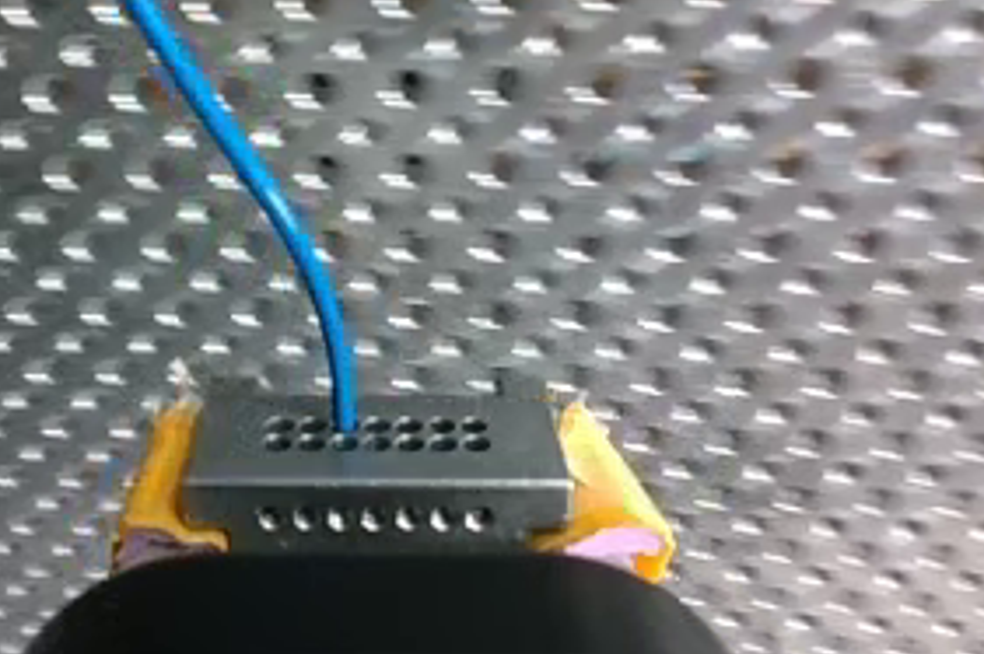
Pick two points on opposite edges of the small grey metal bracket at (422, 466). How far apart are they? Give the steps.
True size ≈ 4.3 cm
Opposite edges: (190, 466), (565, 466)
Size in the image = 565 − 190 = 375 px
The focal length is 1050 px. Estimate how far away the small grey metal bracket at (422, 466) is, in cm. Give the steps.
Distance = focal length × true size / size in the image = 1050 × 4.3 / 375 = 12.0 cm
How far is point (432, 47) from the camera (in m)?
0.220
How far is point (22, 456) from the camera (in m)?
0.305
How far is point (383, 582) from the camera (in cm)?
8.8
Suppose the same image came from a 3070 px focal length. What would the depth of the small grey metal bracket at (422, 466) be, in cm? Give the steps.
Distance = focal length × true size / size in the image = 3070 × 4.3 / 375 = 35.2 cm
